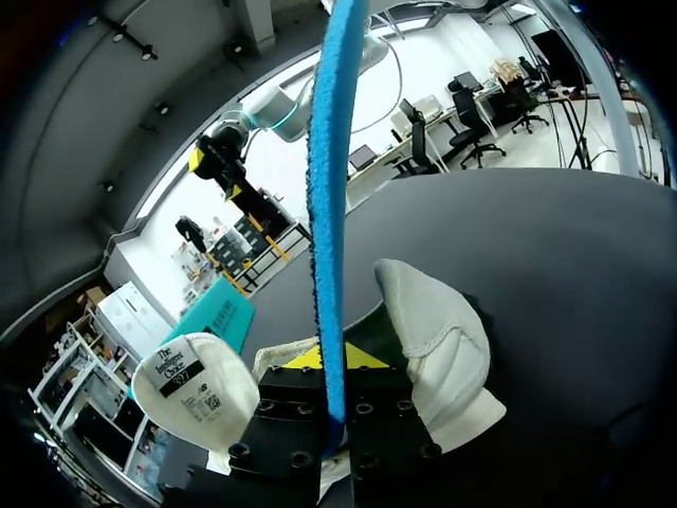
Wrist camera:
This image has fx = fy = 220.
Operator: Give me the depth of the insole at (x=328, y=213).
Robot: Maybe 2.1 in.
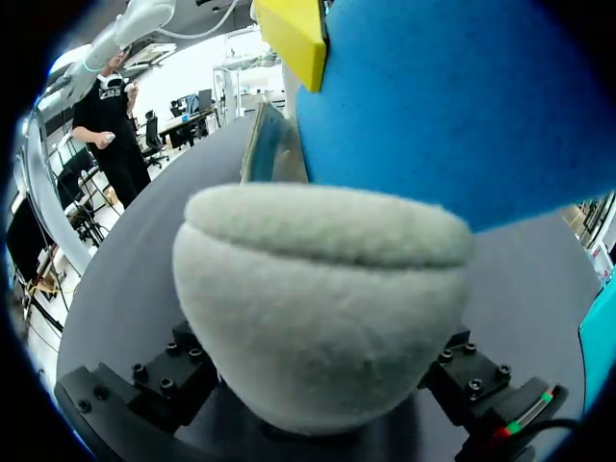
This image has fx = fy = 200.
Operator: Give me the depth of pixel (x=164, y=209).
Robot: Maybe 9.2 in.
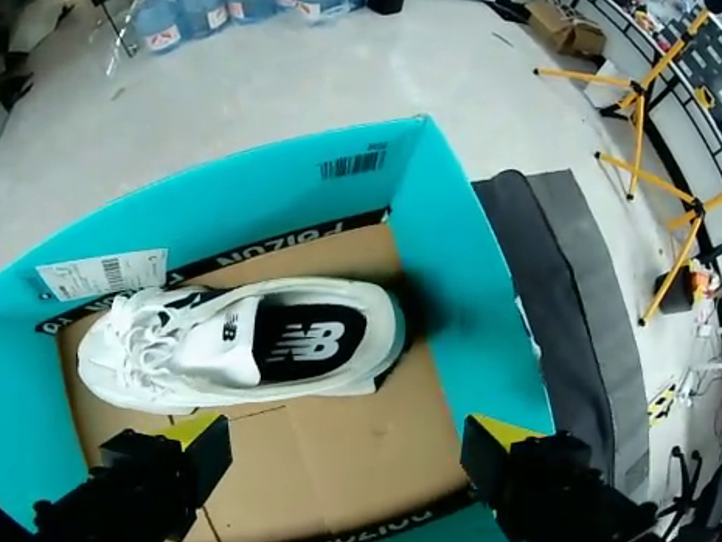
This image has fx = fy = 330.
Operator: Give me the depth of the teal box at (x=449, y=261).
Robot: Maybe 8.2 in.
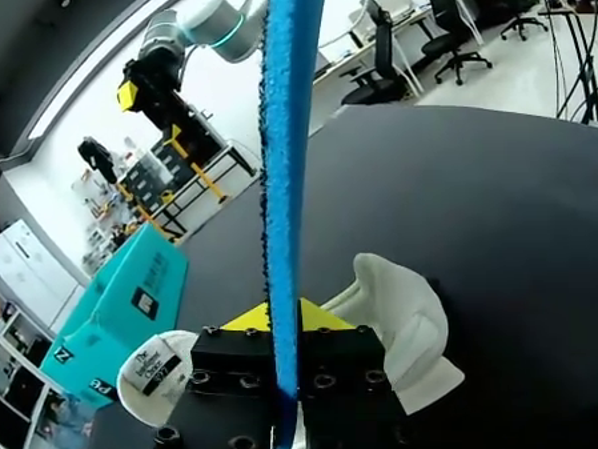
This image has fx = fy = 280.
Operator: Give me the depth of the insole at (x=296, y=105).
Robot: Maybe 1.9 in.
